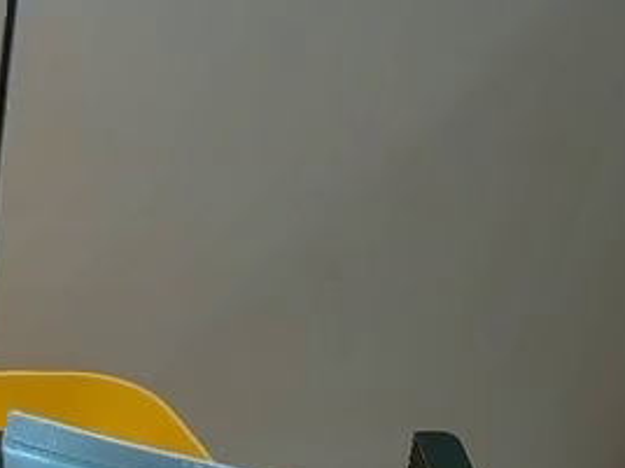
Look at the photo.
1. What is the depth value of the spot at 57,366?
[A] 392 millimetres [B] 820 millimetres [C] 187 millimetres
[A] 392 millimetres
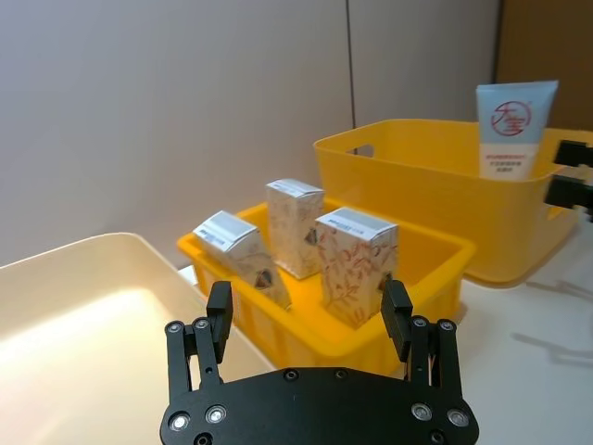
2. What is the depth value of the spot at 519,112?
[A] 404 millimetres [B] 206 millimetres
[A] 404 millimetres
